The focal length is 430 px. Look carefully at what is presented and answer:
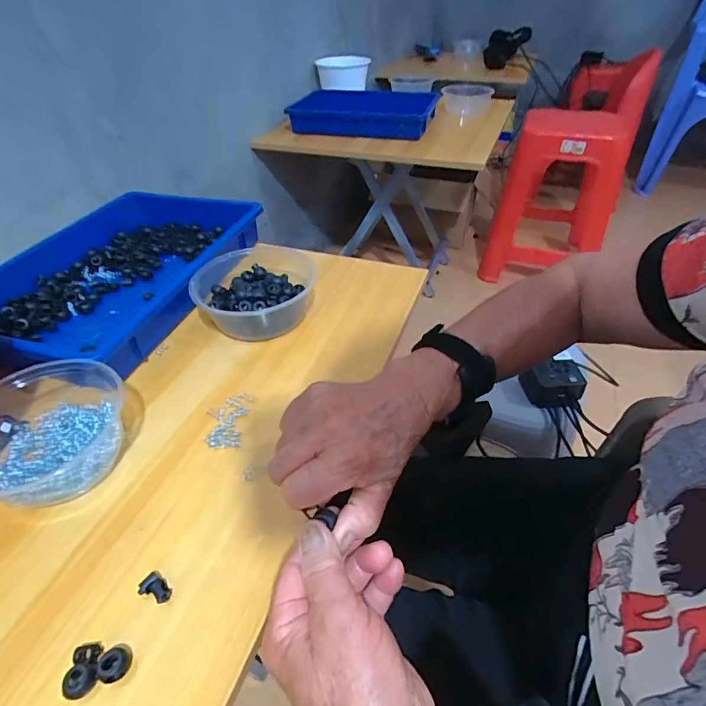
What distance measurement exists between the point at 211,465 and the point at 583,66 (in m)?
2.186

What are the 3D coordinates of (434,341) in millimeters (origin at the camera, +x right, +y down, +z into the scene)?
(63, -9, 333)

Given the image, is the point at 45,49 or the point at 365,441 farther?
the point at 45,49

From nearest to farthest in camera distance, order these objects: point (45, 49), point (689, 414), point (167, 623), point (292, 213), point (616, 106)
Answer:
point (689, 414), point (167, 623), point (45, 49), point (292, 213), point (616, 106)

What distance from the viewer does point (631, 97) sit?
152.7 centimetres

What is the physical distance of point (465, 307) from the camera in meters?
1.575

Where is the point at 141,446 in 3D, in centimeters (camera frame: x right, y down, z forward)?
(-19.5, 8.6, 39.6)

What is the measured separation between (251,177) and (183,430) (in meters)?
0.913

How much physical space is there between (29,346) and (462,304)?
1368mm

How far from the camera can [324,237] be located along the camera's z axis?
1.497 metres

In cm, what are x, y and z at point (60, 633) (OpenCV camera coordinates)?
(-19.4, 18.6, 28.5)

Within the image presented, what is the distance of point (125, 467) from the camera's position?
1.247ft

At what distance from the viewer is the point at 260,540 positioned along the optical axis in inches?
12.98

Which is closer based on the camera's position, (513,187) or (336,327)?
(336,327)

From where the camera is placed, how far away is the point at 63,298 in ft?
1.826

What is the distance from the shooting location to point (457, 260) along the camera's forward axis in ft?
5.129

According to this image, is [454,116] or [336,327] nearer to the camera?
[336,327]

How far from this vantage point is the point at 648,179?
180.0 cm

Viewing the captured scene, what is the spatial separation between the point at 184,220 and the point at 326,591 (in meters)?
0.639

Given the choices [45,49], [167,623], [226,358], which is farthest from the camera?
[45,49]

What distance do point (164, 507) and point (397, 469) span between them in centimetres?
20.1

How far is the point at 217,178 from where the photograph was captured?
107.6cm

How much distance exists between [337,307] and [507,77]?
1574mm
